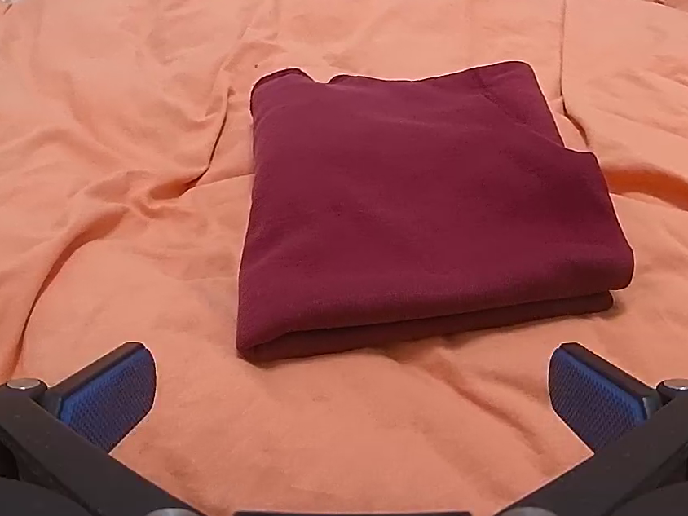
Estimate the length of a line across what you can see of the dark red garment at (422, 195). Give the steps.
Real size ≈ 20.3 cm
Edge pixels: (249, 218), (600, 173)
Size in pixels = sqrt((600 - 249)^2 + (218 - 173)^2) = 354 px
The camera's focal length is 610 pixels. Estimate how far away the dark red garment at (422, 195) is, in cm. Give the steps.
Distance from the camera = focal length * real size / size in pixels = 610 * 20.3 / 354 = 35.0 cm
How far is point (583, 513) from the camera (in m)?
0.063
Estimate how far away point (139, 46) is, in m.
0.619
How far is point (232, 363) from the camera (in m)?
0.279
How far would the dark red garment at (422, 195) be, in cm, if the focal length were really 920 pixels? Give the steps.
Distance from the camera = focal length * real size / size in pixels = 920 * 20.3 / 354 = 52.8 cm
